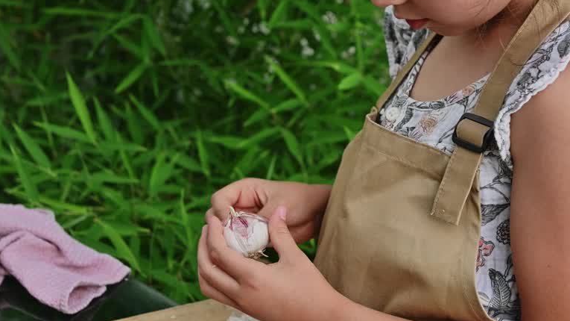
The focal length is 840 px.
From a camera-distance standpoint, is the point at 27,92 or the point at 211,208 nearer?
the point at 211,208

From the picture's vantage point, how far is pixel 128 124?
5.94 ft

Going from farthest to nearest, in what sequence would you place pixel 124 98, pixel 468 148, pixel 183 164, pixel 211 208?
pixel 124 98, pixel 183 164, pixel 211 208, pixel 468 148

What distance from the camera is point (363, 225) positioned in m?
0.91

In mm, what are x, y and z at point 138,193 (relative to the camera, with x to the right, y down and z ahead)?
(-299, 68, 1705)

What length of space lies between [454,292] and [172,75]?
4.09 ft

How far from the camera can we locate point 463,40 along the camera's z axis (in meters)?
0.98

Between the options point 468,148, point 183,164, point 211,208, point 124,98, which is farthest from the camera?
point 124,98

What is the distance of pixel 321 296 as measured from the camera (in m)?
0.85

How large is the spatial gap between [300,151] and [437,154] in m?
0.82

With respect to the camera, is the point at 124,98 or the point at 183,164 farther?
the point at 124,98

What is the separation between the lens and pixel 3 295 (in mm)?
1122

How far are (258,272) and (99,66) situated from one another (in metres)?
1.26

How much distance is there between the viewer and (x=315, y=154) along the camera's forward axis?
1.73 m

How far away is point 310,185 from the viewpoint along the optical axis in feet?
3.73

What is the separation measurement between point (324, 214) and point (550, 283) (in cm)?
38

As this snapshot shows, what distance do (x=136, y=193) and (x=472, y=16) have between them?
1.03 m

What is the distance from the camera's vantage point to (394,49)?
1.18 metres

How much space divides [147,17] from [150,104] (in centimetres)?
35

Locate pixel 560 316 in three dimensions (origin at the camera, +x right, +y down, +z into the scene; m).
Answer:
(0.25, 0.14, 0.78)

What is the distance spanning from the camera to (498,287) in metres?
0.86

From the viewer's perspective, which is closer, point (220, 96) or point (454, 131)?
point (454, 131)

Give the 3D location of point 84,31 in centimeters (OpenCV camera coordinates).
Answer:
(-57, -37, 237)
